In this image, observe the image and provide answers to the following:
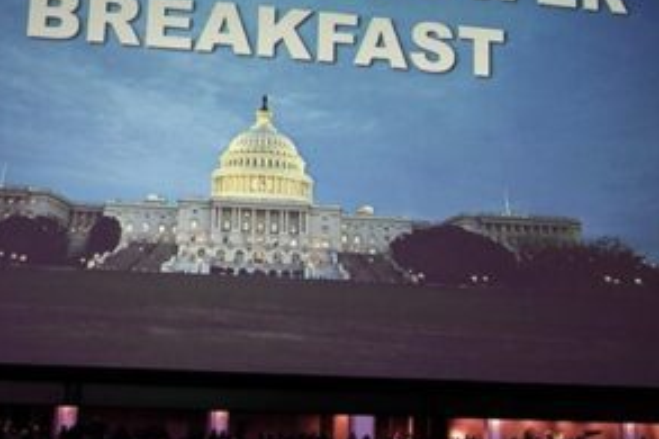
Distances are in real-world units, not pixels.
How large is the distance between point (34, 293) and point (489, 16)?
113 inches

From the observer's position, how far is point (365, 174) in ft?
19.2

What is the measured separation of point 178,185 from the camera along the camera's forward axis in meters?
5.70

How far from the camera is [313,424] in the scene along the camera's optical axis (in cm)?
4065

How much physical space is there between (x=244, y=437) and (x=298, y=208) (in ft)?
101

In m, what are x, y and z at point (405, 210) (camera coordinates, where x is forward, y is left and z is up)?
(5.85, -0.41, 0.05)

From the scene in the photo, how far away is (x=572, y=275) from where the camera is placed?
5967mm

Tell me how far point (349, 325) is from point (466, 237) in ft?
2.61

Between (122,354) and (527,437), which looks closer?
(122,354)

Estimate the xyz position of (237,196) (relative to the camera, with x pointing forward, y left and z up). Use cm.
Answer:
(570, 48, 12)

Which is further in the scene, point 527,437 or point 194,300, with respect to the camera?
point 527,437

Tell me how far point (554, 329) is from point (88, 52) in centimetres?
287

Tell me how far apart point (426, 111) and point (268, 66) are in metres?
0.89

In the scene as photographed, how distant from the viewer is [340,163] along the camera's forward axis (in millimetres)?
5848

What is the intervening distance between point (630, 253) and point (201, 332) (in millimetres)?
2408

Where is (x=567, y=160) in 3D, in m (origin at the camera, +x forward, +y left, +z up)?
(6.09, -1.33, 0.33)

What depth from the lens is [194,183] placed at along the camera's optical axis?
571cm

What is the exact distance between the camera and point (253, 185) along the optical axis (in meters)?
5.74

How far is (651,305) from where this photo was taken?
238 inches

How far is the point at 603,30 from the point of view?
6.27m

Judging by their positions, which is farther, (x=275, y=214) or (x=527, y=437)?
(x=527, y=437)
